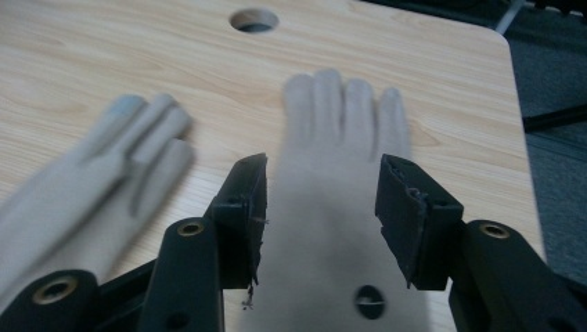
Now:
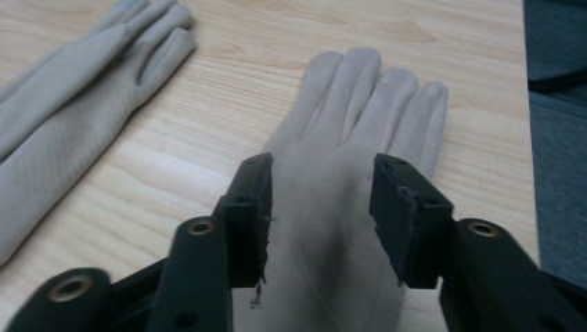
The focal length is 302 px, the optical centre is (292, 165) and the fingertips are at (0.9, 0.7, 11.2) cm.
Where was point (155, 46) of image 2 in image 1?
[152, 163]
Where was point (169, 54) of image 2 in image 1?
[166, 173]
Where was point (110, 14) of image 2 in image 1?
[102, 125]
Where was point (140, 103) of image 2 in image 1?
[136, 232]
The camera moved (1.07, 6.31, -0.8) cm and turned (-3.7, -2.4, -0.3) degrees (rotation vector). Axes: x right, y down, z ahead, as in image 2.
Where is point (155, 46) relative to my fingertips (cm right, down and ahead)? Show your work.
In image 1: (152, 163)
Lens distortion: small
Corrected for the turn = (152, 163) rotated by (3.7, 2.4, 0.3) degrees = (167, 143)
Parallax in y = 143 - 46 = 97 px
Pixels from centre = 143 - 165 = -22 px
Depth = (focal length * move down - pixels from centre * move ahead) / parallax = (302 * 6.31 - (-22) * (-0.8)) / 97 = (1905.62 - 17.6) / 97 = 1888.02 / 97 = 19.5 cm
Right of the camera = (x - centre x) * depth / focal length = (155 - 292) * 19.5 / 302 = -8.8 cm
Down from the camera = (y - centre y) * depth / focal length = (46 - 165) * 19.5 / 302 = -7.7 cm
Offset = (right, down, depth) - fingertips = (-8.8, -7.7, 19.5) - (0.9, 0.7, 11.2) = (-9.7, -8.4, 8.3) cm
Between the fingers? no
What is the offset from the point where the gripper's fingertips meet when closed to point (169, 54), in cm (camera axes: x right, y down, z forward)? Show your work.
In image 1: (166, 173)
Lens distortion: small
Corrected for the turn = (166, 173) rotated by (3.7, 2.4, 0.3) degrees = (181, 153)
Parallax in y = 153 - 54 = 99 px
Pixels from centre = 153 - 165 = -12 px
Depth = (focal length * move down - pixels from centre * move ahead) / parallax = (302 * 6.31 - (-12) * (-0.8)) / 99 = (1905.62 - 9.6) / 99 = 1896.02 / 99 = 19.2 cm
Right of the camera = (x - centre x) * depth / focal length = (169 - 292) * 19.2 / 302 = -7.8 cm
Down from the camera = (y - centre y) * depth / focal length = (54 - 165) * 19.2 / 302 = -7.1 cm
Offset = (right, down, depth) - fingertips = (-7.8, -7.1, 19.2) - (0.9, 0.7, 11.2) = (-8.7, -7.8, 8.0) cm
Between the fingers? no
